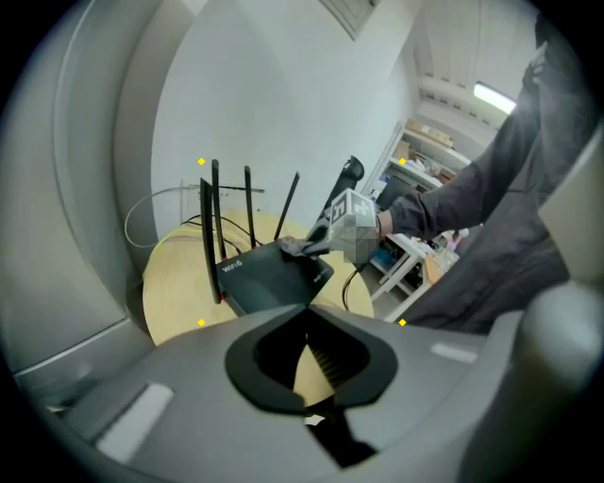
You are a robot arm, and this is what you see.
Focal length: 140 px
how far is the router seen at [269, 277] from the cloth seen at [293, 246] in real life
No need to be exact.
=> roughly 4 inches
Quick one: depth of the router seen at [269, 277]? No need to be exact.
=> Depth: 11 inches.
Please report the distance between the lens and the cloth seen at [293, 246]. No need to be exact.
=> It's 14 inches away.
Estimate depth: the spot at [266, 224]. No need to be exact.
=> Depth: 20 inches.
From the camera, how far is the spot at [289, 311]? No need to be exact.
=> Maybe 4 inches.
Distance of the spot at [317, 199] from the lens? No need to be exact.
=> Roughly 34 inches.
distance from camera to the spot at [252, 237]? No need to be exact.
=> It's about 12 inches away.
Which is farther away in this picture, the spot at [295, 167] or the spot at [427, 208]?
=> Looks like the spot at [295, 167].
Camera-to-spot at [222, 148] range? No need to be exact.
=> Roughly 14 inches.
